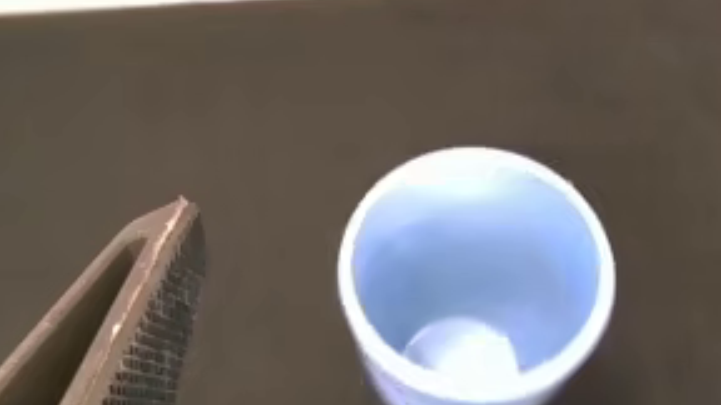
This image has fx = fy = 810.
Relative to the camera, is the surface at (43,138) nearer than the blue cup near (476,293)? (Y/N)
N
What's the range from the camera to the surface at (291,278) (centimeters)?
~34 cm
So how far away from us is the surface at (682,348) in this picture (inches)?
~12 in
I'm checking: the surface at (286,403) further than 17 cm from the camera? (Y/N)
Y
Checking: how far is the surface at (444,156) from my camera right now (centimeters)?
~24 cm
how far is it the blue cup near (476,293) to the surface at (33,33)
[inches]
~10 in
